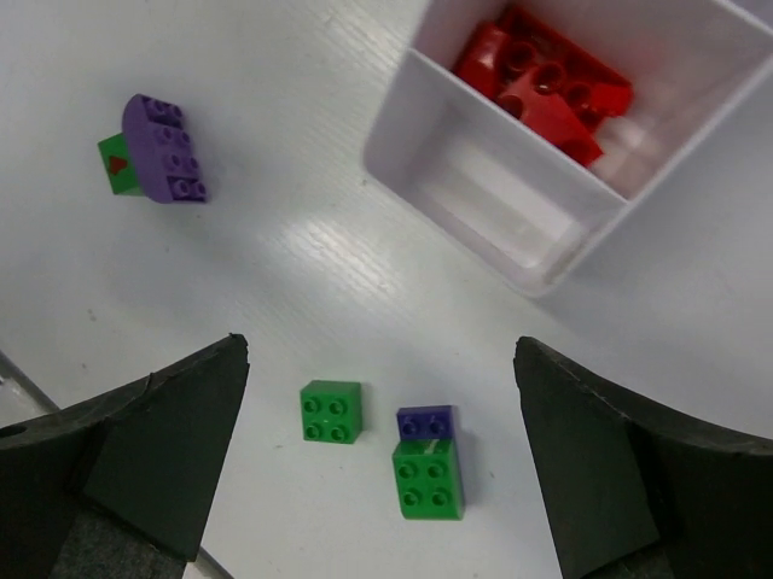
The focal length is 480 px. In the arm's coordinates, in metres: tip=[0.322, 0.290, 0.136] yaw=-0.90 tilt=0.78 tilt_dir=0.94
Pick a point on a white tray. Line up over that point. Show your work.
White tray: at (483, 205)
Where the gripper would land: (446, 292)
Gap right in the picture: about 0.021 m
Gap up in the picture: about 0.047 m
Picture right, in the arm's axes = (cos(yaw), sin(yaw)) = (cos(-0.90), sin(-0.90)) = (0.622, -0.783)
Picture up, in the arm's axes = (-sin(yaw), cos(yaw)) = (0.783, 0.622)
Move = gap right * picture right + gap up * picture up = 0.021 * (0.622, -0.783) + 0.047 * (0.783, 0.622) = (0.050, 0.013) m
Target = tip + move = (0.322, 0.290) + (0.050, 0.013) = (0.372, 0.303) m
Distance to move = sqrt(0.050^2 + 0.013^2) = 0.052 m
Lined up before the move (within 0.02 m)? 0.052 >= 0.02, so no
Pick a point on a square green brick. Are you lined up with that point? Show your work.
Square green brick: at (331, 411)
Where the gripper would land: (446, 292)
Gap right in the picture: about -0.062 m
Gap up in the picture: about -0.068 m
Picture right, in the arm's axes = (cos(yaw), sin(yaw)) = (cos(-0.90), sin(-0.90)) = (0.622, -0.783)
Picture up, in the arm's axes = (-sin(yaw), cos(yaw)) = (0.783, 0.622)
Move = gap right * picture right + gap up * picture up = -0.062 * (0.622, -0.783) + (-0.068) * (0.783, 0.622) = (-0.092, 0.006) m
Target = tip + move = (0.322, 0.290) + (-0.092, 0.006) = (0.230, 0.296) m
Distance to move = sqrt((-0.092)^2 + 0.006^2) = 0.092 m
Lined up (within 0.02 m)? 0.092 >= 0.02, so no
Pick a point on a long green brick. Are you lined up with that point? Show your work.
Long green brick: at (428, 479)
Where the gripper would land: (446, 292)
Gap right in the picture: about -0.004 m
Gap up in the picture: about -0.099 m
Picture right, in the arm's axes = (cos(yaw), sin(yaw)) = (cos(-0.90), sin(-0.90)) = (0.622, -0.783)
Picture up, in the arm's axes = (-sin(yaw), cos(yaw)) = (0.783, 0.622)
Move = gap right * picture right + gap up * picture up = -0.004 * (0.622, -0.783) + (-0.099) * (0.783, 0.622) = (-0.080, -0.058) m
Target = tip + move = (0.322, 0.290) + (-0.080, -0.058) = (0.242, 0.232) m
Distance to move = sqrt((-0.080)^2 + (-0.058)^2) = 0.099 m
Lined up (within 0.02 m)? 0.099 >= 0.02, so no
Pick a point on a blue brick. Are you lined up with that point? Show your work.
Blue brick: at (426, 422)
Where the gripper would land: (446, 292)
Gap right in the picture: about -0.008 m
Gap up in the picture: about -0.075 m
Picture right, in the arm's axes = (cos(yaw), sin(yaw)) = (cos(-0.90), sin(-0.90)) = (0.622, -0.783)
Picture up, in the arm's axes = (-sin(yaw), cos(yaw)) = (0.783, 0.622)
Move = gap right * picture right + gap up * picture up = -0.008 * (0.622, -0.783) + (-0.075) * (0.783, 0.622) = (-0.064, -0.040) m
Target = tip + move = (0.322, 0.290) + (-0.064, -0.040) = (0.258, 0.250) m
Distance to move = sqrt((-0.064)^2 + (-0.040)^2) = 0.075 m
Lined up (within 0.02 m)? 0.075 >= 0.02, so no
